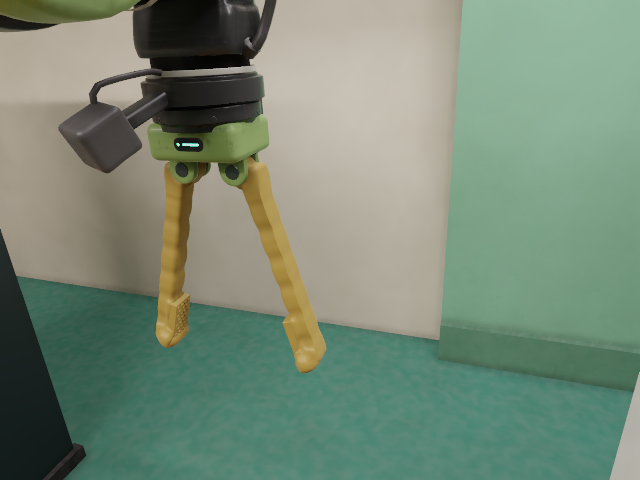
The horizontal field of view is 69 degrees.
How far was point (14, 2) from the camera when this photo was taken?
146 millimetres

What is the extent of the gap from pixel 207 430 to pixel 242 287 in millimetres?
855

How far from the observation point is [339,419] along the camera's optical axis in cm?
176.0

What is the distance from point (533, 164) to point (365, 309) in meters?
1.013

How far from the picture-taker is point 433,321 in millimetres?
2165

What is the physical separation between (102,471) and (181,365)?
22.52 inches

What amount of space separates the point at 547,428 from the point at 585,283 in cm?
55.2

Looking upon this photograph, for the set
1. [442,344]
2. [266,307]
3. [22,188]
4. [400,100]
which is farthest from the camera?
[22,188]

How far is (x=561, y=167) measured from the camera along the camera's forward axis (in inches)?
64.10

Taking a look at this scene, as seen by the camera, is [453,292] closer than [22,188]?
Yes

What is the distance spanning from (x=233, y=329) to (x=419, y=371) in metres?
0.941

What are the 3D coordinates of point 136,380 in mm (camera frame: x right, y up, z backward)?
(-797, -610, -2020)

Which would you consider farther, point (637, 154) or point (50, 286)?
point (50, 286)

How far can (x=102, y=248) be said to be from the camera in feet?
8.808

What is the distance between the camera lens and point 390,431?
66.76 inches

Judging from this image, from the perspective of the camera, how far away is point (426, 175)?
6.279 feet

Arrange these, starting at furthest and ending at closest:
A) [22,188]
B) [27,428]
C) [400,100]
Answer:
[22,188]
[400,100]
[27,428]

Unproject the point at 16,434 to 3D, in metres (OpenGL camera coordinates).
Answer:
(-0.917, -0.588, -1.406)

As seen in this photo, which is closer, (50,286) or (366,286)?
(366,286)

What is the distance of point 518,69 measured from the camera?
5.105 ft

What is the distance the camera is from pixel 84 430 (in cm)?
176.5

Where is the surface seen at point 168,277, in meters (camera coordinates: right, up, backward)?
(-0.107, -0.027, -0.329)

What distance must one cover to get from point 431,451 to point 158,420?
1026mm
